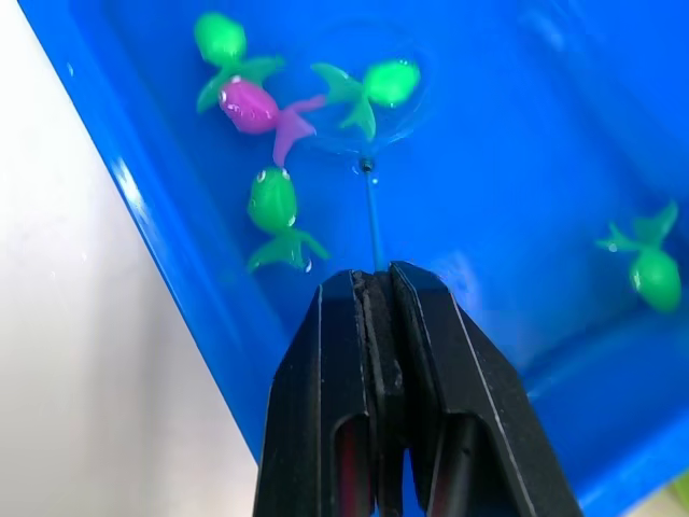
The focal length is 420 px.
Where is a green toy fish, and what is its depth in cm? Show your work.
Pixel: (221, 38)
Endpoints: (207, 62), (282, 59)
Size in the image = √((282 − 207)² + (62 − 59)²) = 75 px
Real size ≈ 2.8 cm
Depth = focal length × real size / size in the image = 420 × 2.8 / 75 = 15.7 cm
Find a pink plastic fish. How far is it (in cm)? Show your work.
Pixel: (254, 112)
Endpoints: (245, 80), (307, 136)
Size in the image = √((307 − 245)² + (136 − 80)²) = 84 px
Real size ≈ 3.0 cm
Depth = focal length × real size / size in the image = 420 × 3.0 / 84 = 15.0 cm
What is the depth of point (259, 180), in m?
0.144
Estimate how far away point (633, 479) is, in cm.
9.8
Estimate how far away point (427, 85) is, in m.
0.169
